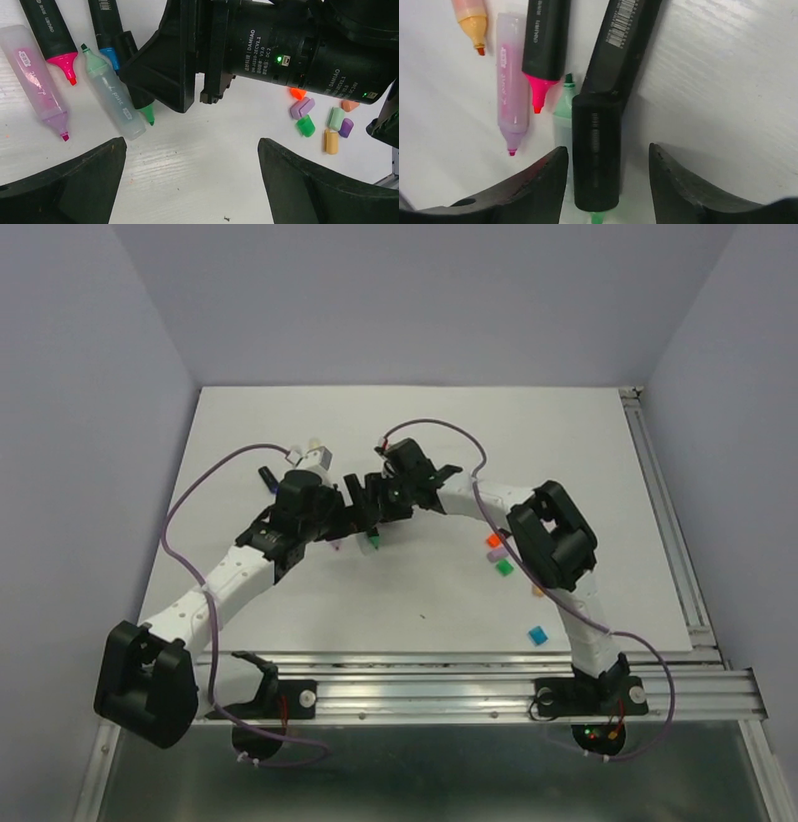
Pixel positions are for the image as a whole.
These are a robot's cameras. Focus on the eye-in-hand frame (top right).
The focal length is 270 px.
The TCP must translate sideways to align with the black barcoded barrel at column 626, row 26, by 10 mm to the right.
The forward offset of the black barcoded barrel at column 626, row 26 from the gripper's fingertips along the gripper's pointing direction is 30 mm.
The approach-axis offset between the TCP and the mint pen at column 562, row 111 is 24 mm.
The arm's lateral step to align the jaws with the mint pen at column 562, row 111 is 28 mm to the left.
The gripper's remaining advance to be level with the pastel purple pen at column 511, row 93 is 45 mm.
